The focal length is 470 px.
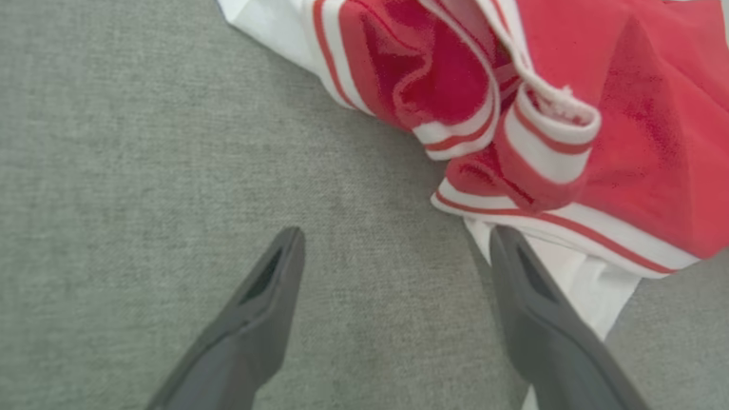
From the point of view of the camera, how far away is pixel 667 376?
0.624 ft

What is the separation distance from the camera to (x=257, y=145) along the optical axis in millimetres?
165

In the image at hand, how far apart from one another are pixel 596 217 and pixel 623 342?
0.062 m

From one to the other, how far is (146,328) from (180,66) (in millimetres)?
94

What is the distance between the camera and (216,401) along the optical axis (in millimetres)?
69

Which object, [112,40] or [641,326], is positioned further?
[641,326]

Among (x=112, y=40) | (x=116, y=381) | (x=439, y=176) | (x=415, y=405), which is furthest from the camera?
(x=439, y=176)

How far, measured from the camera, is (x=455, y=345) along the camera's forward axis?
0.513ft

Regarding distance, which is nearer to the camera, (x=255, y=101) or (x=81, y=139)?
(x=81, y=139)

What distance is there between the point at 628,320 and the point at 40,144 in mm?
229

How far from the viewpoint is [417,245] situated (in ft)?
0.557

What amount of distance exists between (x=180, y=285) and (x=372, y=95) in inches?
3.41

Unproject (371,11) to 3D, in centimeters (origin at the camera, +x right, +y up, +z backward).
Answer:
(0.2, 5.9, -14.4)

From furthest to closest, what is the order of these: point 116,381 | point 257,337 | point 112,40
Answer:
point 112,40, point 116,381, point 257,337

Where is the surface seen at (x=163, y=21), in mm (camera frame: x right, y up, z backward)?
(-74, 68, -178)

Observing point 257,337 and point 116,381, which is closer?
point 257,337

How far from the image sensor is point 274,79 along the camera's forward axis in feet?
0.603

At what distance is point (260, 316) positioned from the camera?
0.084 metres

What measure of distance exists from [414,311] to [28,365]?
0.108m

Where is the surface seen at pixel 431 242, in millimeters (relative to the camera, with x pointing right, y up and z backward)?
(26, -14, -173)

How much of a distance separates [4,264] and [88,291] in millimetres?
21

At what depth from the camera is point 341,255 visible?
6.13 inches

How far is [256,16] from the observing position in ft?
0.608
